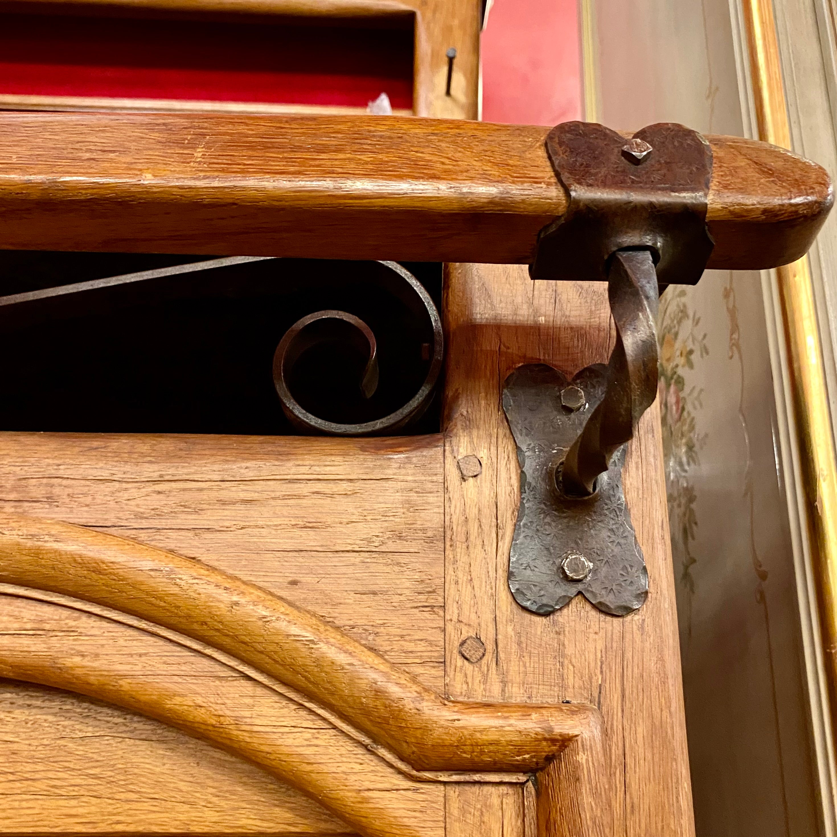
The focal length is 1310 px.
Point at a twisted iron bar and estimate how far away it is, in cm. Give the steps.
Location: (620, 371)
Opposite edges: (588, 495), (648, 249)
Size in the image = sqrt((648 - 588)^2 + (495 - 249)^2) = 253 px
Physical size ≈ 11.2 cm
Depth = focal length * physical size / size in the image = 1310 * 11.2 / 253 = 58.0 cm
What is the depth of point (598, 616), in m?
0.640
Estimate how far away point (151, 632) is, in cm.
63.5
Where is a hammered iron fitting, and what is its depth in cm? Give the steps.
Location: (600, 400)
Opposite edges: (557, 607), (644, 129)
Size in the image = sqrt((644 - 557)^2 + (607 - 129)^2) = 486 px
Physical size ≈ 22.5 cm
Depth = focal length * physical size / size in the image = 1310 * 22.5 / 486 = 60.6 cm
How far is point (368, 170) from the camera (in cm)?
59.1
